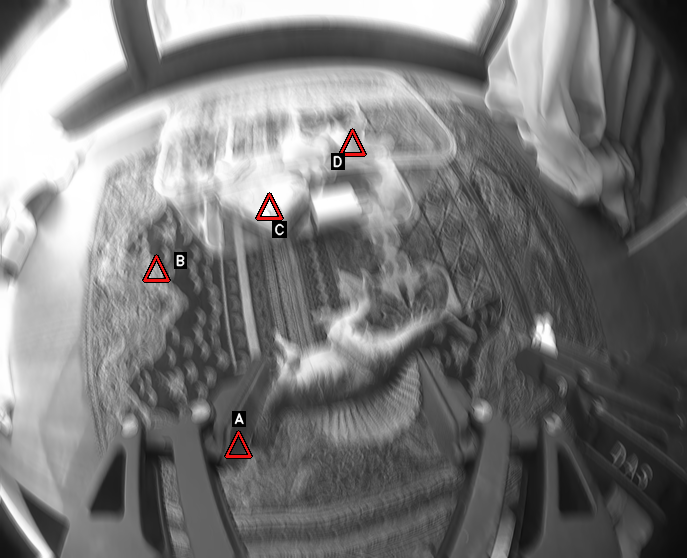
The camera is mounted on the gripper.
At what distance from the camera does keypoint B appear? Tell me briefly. From where the picture was taken, keypoint B is about 218mm away.
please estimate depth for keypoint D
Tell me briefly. The estimated depth of keypoint D from the camera is 239mm.
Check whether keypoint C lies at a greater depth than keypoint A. Yes.
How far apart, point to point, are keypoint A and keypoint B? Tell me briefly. Straight-line distance, keypoint A to keypoint B: 226mm.
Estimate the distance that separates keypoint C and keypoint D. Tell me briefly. As the crow flies, keypoint C to keypoint D is 110mm.
